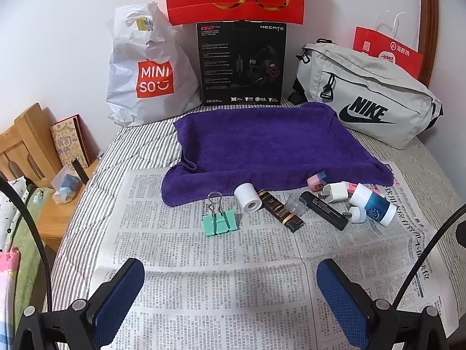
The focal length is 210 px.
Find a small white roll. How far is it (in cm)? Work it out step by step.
Location: (248, 198)
Edge pixels: (240, 184), (255, 211)
Apparent size = √((255 − 240)² + (211 − 184)²) = 31 px
Actual size ≈ 4.1 cm
Distance from the camera = focal length × actual size / apparent size = 210 × 4.1 / 31 = 27.8 cm
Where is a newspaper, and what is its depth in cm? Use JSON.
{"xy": [221, 304], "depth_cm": 19.8}
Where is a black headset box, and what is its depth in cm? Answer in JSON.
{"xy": [241, 64], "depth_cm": 42.5}
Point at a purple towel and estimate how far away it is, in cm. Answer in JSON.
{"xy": [268, 142], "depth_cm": 38.5}
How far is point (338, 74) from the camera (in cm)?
36.7
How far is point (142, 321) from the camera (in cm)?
18.7
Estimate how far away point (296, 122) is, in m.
0.43
